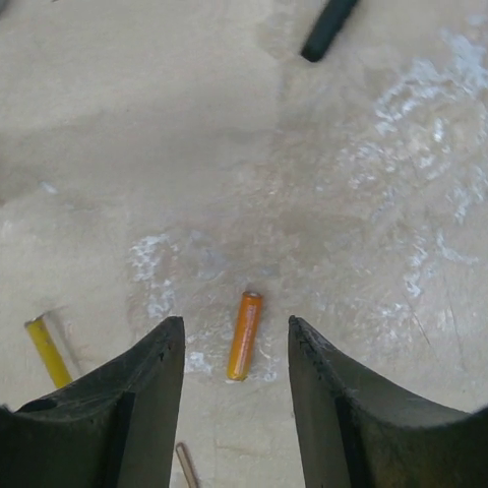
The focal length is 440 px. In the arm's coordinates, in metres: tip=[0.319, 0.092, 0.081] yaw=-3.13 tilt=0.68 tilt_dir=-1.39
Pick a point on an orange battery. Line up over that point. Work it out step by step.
Orange battery: at (252, 299)
Spot straight below the gripper: (255, 284)
Gap right in the image ~ 0.000 m
Gap up in the image ~ -0.006 m
Image right, in the arm's axes = (cos(yaw), sin(yaw)) = (cos(-3.13), sin(-3.13)) = (-1.000, -0.012)
Image up, in the arm's axes = (-sin(yaw), cos(yaw)) = (0.012, -1.000)
Move = gap right * image right + gap up * image up = 0.000 * (-1.000, -0.012) + (-0.006) * (0.012, -1.000) = (0.000, 0.006) m
New position = tip + move = (0.319, 0.092) + (0.000, 0.006) = (0.319, 0.098) m
Distance to move = sqrt(0.000**2 + 0.006**2) = 0.006 m
Already lined up (within 0.02 m)? 0.006 < 0.02, so yes
